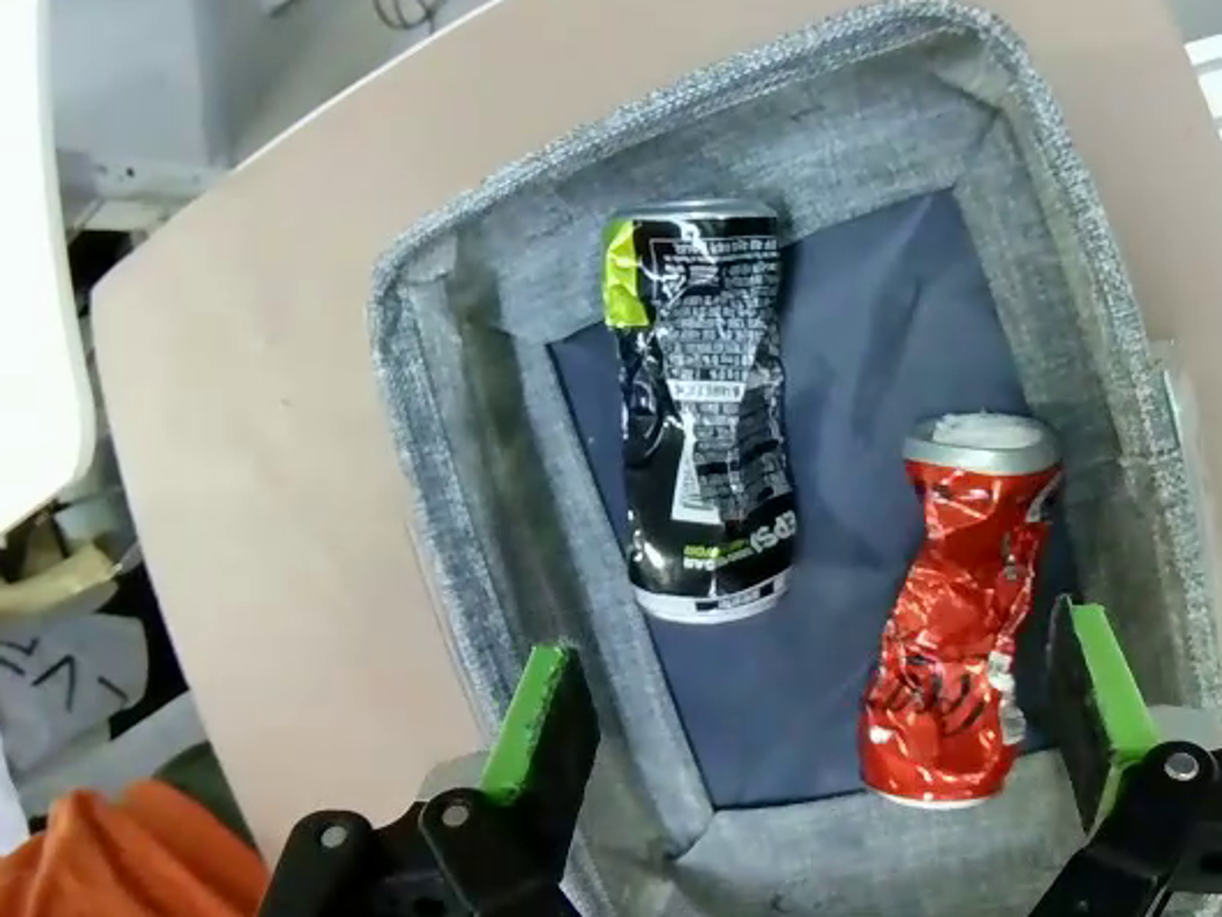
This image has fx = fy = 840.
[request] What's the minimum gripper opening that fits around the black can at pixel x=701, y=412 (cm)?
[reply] about 5.4 cm
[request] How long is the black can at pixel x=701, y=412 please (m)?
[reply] about 0.131 m
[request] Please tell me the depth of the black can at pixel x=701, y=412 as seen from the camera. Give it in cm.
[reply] about 25.8 cm
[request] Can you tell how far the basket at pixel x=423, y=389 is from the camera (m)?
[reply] about 0.275 m
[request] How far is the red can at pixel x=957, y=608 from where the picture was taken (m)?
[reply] about 0.244 m
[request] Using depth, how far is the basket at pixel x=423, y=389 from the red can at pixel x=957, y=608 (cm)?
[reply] about 18.8 cm
